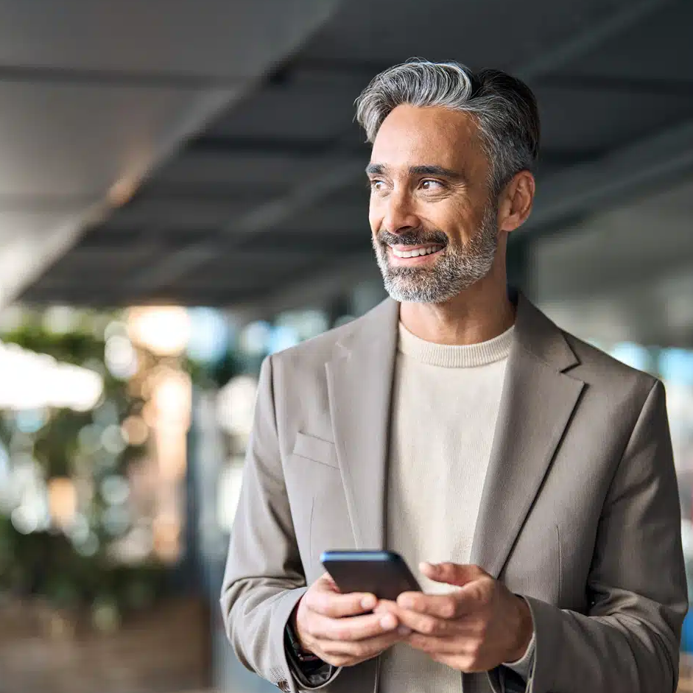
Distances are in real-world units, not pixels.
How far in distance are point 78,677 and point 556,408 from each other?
7616 millimetres

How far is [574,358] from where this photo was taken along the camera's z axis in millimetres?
1766

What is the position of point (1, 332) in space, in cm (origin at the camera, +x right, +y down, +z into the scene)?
(-256, -10, 909)

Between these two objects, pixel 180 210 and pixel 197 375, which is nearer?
pixel 180 210

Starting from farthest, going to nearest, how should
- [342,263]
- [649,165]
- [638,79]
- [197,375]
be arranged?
[197,375]
[342,263]
[649,165]
[638,79]

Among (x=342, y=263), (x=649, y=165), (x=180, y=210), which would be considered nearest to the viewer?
(x=649, y=165)

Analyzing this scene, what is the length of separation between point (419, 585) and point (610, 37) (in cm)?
225

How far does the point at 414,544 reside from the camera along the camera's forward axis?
1674 millimetres

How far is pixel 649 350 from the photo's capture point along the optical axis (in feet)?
15.8

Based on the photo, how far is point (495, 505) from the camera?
163cm

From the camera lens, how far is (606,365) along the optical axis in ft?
5.77

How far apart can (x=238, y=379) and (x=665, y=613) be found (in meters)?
8.08

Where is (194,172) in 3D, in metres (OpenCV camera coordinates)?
(-0.61, -0.70, 4.91)

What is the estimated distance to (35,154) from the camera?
14.3 ft

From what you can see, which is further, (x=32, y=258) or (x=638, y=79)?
(x=32, y=258)

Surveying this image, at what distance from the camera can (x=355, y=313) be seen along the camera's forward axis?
24.3 ft

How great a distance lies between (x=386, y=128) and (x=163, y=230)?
462 centimetres

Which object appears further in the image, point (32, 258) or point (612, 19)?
point (32, 258)

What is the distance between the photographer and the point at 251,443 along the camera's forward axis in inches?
71.6

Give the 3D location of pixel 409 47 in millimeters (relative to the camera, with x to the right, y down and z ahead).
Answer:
(172, -821, 3370)

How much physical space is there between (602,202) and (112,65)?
97.3 inches

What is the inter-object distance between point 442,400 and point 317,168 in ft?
10.8

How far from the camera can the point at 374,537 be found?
1.63 m
